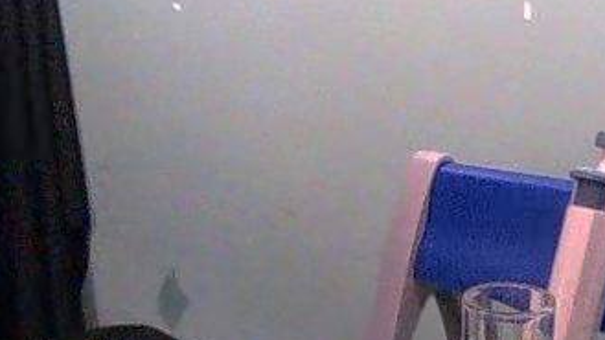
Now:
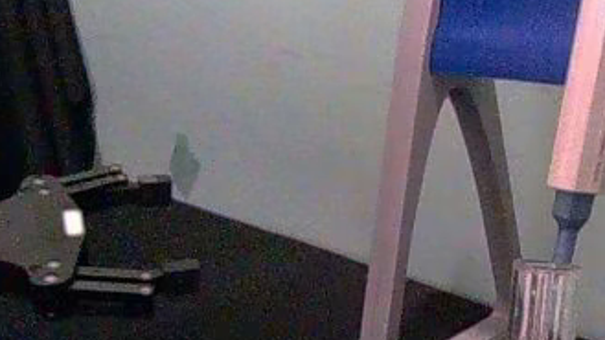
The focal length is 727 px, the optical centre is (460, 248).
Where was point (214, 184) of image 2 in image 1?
[201, 320]
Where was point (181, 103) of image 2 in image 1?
[176, 242]
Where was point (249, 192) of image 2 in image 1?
[234, 335]
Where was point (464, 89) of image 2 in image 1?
[447, 289]
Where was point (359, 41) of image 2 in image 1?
[353, 210]
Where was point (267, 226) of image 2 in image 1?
out of view
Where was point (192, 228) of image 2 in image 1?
out of view
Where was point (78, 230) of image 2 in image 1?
out of view
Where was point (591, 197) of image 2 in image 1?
out of view
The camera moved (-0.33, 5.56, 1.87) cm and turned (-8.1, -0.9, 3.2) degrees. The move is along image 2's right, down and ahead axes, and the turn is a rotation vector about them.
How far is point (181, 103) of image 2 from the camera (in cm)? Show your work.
In image 1: (176, 242)
Lens distortion: small
With the camera's turn undone = (176, 242) rotated by (8.1, 0.9, -3.2) degrees = (184, 155)
Parallax in y = 155 − 103 = 52 px
Pixels from centre = 155 − 248 = -93 px
Depth = (focal length × move down − pixels from centre × move ahead) ÷ parallax = (727 × 5.56 − (-93) × 1.87) ÷ 52 = (4042.12 − (-173.91)) ÷ 52 = 4216.03 ÷ 52 = 81.1 cm
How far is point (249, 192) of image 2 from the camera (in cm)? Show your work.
In image 1: (234, 335)
Lens distortion: small
With the camera's turn undone = (234, 335) rotated by (8.1, 0.9, -3.2) degrees = (251, 244)
Parallax in y = 244 − 192 = 52 px
Pixels from centre = 244 − 248 = -4 px
Depth = (focal length × move down − pixels from centre × move ahead) ÷ parallax = (727 × 5.56 − (-4) × 1.87) ÷ 52 = (4042.12 − (-7.48)) ÷ 52 = 4049.6 ÷ 52 = 77.9 cm
